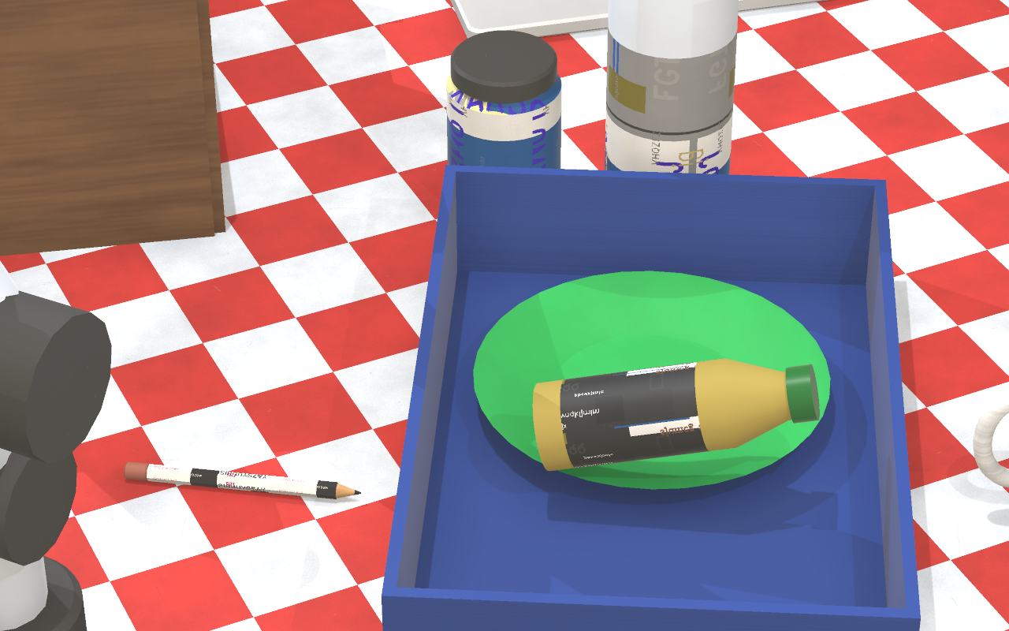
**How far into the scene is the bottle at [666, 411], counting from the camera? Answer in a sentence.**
I'd estimate 1.48 metres.

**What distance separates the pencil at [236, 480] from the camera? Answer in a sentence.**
The depth is 1.54 metres.

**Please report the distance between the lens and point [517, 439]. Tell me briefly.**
Approximately 1.54 metres.

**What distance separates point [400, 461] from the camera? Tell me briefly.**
1.56 metres or so.

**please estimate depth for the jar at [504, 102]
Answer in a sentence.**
It's 1.69 metres away.

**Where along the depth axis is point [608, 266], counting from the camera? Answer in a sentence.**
Its depth is about 1.69 metres.

